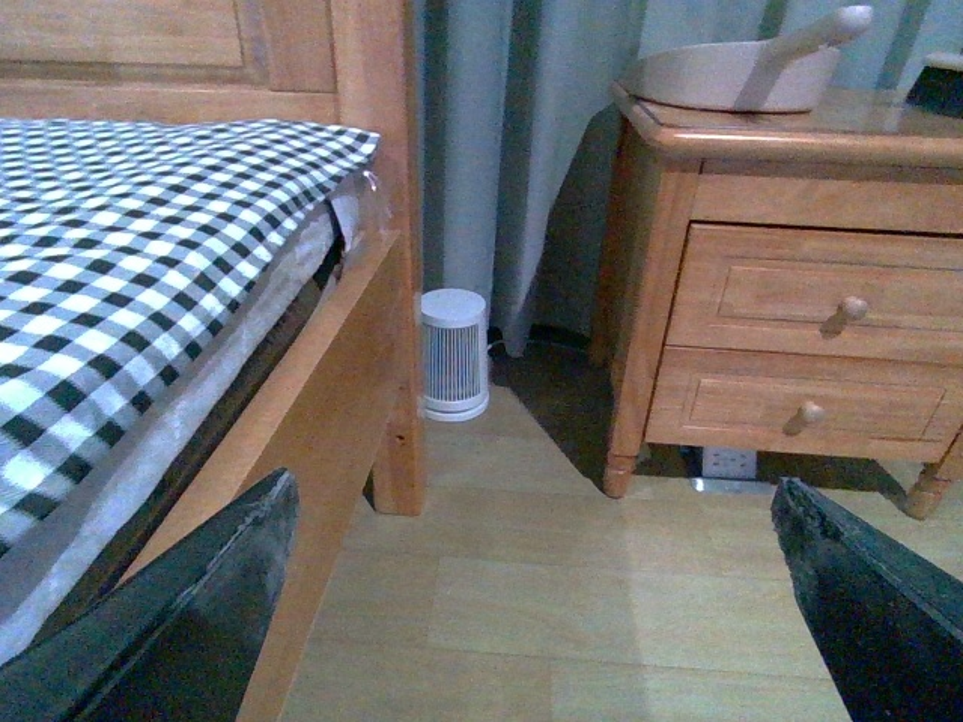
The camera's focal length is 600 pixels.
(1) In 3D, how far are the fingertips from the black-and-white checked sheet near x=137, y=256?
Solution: 228 mm
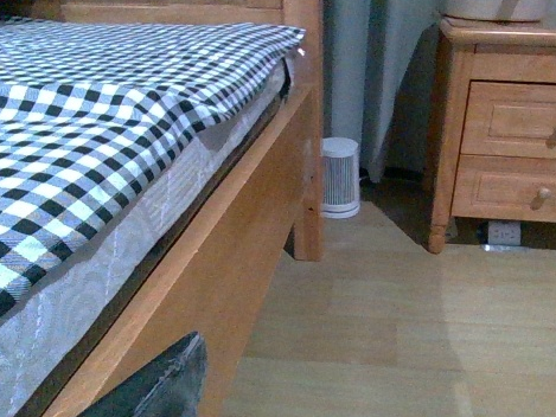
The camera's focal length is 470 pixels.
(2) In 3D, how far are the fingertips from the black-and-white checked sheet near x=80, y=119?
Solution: 354 mm
